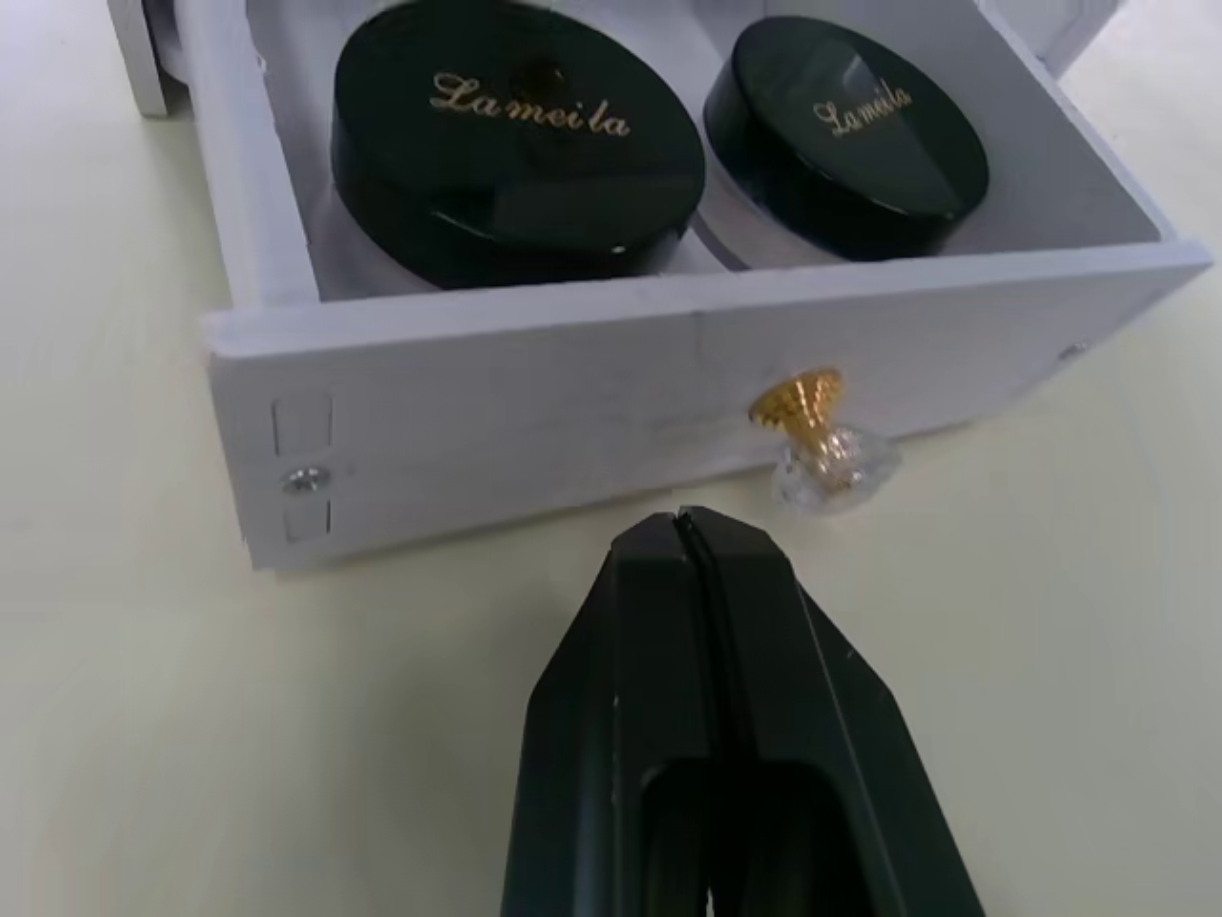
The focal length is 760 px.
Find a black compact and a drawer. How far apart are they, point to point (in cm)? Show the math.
Black compact: pixel (825, 125), depth ≈ 12.4 cm
Drawer: pixel (430, 411), depth ≈ 7.5 cm
Difference across the image ≈ 7.4 cm
Depth difference = 12.4 - 7.5 = 4.9 cm
Straight-line distance = sqrt(difference across the image^2 + depth difference^2) = sqrt(7.4^2 + 4.9^2) = 8.9 cm
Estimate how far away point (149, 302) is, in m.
0.12
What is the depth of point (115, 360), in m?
0.11
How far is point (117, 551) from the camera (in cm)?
9.8
